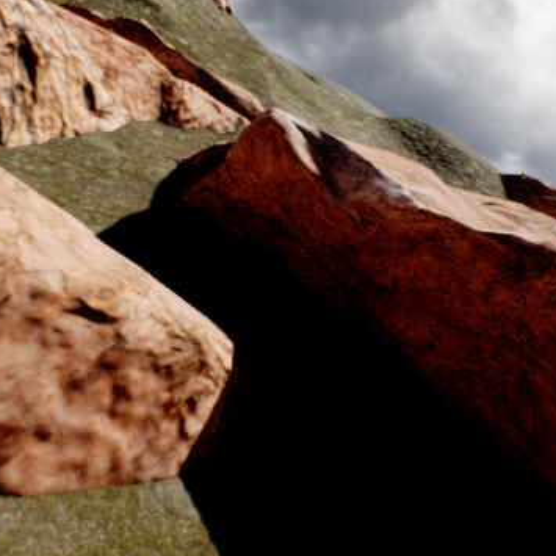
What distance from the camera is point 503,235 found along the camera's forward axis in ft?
45.1

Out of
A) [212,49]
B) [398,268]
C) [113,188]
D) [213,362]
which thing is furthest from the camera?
[212,49]

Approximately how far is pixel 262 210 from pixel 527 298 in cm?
1009

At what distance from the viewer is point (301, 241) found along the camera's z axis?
19.1 m

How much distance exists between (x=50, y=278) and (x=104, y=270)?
1.51m

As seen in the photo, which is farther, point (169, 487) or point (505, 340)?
point (505, 340)

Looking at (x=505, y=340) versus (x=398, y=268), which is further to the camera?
(x=398, y=268)

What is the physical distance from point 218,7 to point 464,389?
65.4 m

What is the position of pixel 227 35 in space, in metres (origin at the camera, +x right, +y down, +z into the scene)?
(-6.01, -29.53, 57.76)

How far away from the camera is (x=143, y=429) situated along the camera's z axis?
11.1m

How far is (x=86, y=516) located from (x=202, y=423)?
2.90m

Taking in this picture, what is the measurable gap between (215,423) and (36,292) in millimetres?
4956

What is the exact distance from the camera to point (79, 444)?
10.3 meters

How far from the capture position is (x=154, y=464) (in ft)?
36.3

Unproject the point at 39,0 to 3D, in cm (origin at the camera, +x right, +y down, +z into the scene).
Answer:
(-1021, -1200, 2074)

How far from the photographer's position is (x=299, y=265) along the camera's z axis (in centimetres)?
1979

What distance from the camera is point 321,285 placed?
1975 cm

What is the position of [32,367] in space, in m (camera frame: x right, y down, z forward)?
(-4.70, 1.63, 10.16)

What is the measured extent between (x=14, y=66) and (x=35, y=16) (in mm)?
2901

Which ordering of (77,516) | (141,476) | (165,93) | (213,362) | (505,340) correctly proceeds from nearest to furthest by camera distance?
(77,516) < (141,476) < (213,362) < (505,340) < (165,93)

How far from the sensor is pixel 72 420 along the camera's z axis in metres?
10.4

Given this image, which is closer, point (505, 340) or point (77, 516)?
point (77, 516)

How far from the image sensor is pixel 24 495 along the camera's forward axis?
9.68 m
